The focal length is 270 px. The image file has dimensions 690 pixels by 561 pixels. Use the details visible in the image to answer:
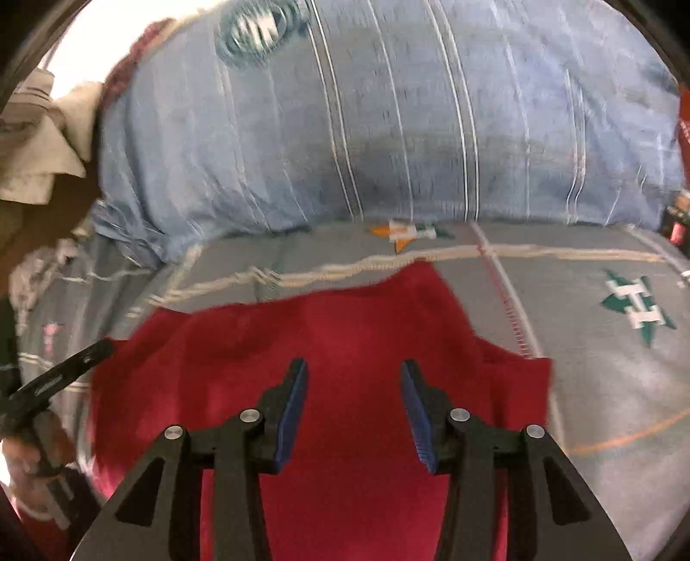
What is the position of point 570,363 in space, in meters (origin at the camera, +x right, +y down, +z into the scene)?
(0.162, 0.052, 0.138)

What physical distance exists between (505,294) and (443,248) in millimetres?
87

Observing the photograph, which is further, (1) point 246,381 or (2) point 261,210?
(2) point 261,210

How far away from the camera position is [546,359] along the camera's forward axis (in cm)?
13.5

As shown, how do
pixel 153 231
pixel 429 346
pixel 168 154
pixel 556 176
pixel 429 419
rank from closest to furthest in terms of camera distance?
pixel 429 419
pixel 429 346
pixel 556 176
pixel 168 154
pixel 153 231

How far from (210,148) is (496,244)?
1.333 ft

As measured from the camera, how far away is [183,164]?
0.332m

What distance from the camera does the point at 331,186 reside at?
32.1 cm

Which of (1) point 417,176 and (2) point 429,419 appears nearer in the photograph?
(2) point 429,419

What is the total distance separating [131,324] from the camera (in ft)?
1.003

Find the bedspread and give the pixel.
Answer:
(604, 388)

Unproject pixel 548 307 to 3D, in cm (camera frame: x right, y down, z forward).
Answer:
(16.7, 1.2, 17.5)

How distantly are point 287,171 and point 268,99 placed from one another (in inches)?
4.33

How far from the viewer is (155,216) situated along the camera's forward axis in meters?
0.398

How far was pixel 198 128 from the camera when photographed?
11.90 inches

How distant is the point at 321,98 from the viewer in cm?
26.1

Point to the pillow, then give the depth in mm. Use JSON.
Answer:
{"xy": [367, 129], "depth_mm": 269}

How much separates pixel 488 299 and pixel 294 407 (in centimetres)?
18.0

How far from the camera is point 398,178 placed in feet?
0.969
